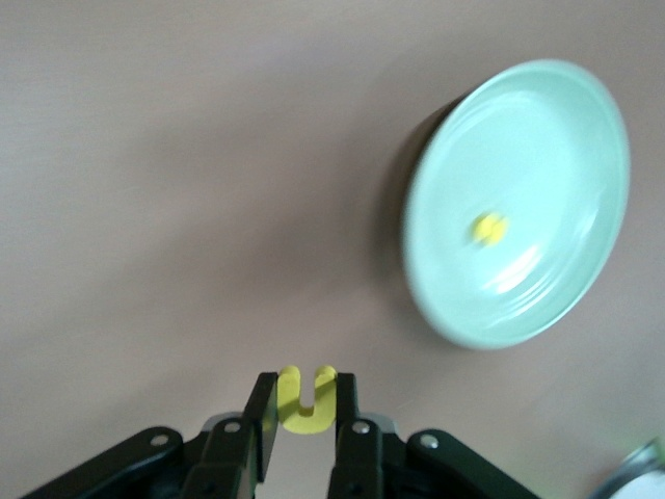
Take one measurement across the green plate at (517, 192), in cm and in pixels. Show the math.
Real size: about 20.3 cm
Opposite edges: (449, 338), (582, 70)
Size in the image = sqrt((582 - 449)^2 + (338 - 70)^2) = 299 px
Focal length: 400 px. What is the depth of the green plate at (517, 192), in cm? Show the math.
Depth = focal length * real size / size in the image = 400 * 20.3 / 299 = 27.2 cm
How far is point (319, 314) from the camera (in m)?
0.268
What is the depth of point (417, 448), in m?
0.107
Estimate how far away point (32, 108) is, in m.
0.184
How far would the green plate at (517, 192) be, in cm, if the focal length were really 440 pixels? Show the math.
Depth = focal length * real size / size in the image = 440 * 20.3 / 299 = 29.9 cm
